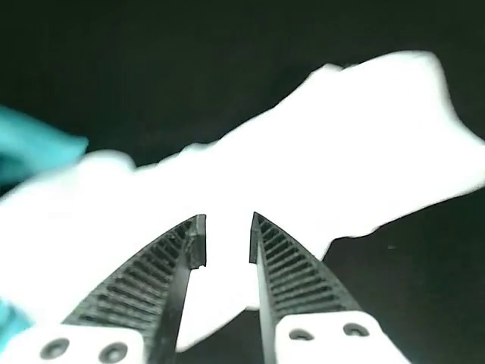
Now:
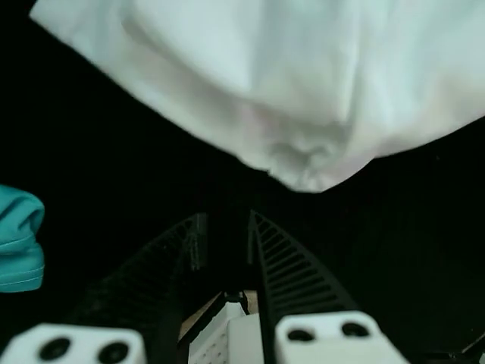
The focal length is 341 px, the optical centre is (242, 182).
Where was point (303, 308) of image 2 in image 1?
on the gripper
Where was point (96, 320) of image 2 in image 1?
on the gripper
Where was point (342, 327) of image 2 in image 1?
on the gripper
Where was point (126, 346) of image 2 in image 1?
on the gripper
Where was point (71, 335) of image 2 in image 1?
on the gripper
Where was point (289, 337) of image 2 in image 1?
on the gripper
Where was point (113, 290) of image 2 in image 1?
on the gripper
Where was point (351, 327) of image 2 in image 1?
on the gripper
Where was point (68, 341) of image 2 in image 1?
on the gripper
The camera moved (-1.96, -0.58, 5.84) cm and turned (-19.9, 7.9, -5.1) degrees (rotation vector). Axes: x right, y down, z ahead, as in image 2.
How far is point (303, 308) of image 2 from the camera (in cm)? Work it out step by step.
Match in image 1: it moves with the camera, so can't triangulate
Depth by eye ≈ 8.6 cm
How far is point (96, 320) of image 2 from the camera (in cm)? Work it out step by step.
Match in image 1: it moves with the camera, so can't triangulate
Depth by eye ≈ 8.2 cm
